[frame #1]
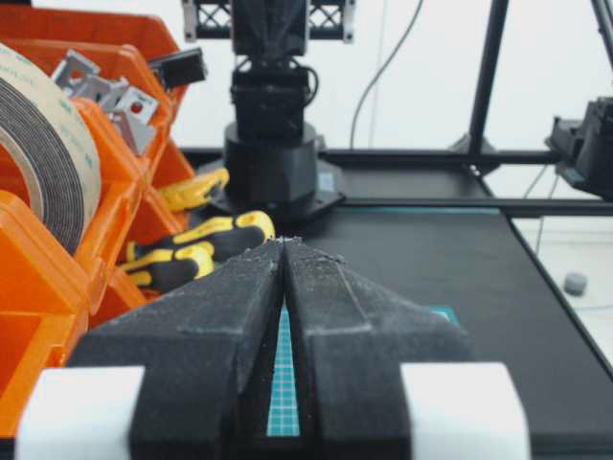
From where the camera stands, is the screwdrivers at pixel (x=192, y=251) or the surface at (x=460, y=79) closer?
screwdrivers at pixel (x=192, y=251)

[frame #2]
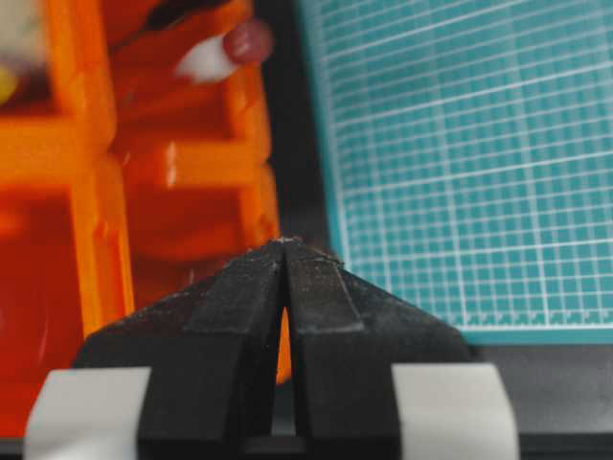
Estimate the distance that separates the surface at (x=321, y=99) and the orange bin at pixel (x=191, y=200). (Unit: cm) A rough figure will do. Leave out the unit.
18

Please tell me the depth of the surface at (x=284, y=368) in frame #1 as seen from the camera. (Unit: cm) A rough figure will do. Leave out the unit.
54

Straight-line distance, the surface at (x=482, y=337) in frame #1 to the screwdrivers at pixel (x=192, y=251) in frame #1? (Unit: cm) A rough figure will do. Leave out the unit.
34

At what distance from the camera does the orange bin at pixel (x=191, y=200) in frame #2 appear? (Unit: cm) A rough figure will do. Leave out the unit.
30

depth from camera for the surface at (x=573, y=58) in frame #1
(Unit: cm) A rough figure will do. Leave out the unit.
194

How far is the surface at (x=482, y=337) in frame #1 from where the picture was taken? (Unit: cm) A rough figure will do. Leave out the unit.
60

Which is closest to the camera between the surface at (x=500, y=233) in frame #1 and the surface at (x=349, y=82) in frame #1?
surface at (x=500, y=233) in frame #1

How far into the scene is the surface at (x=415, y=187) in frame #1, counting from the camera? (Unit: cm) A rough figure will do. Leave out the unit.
92

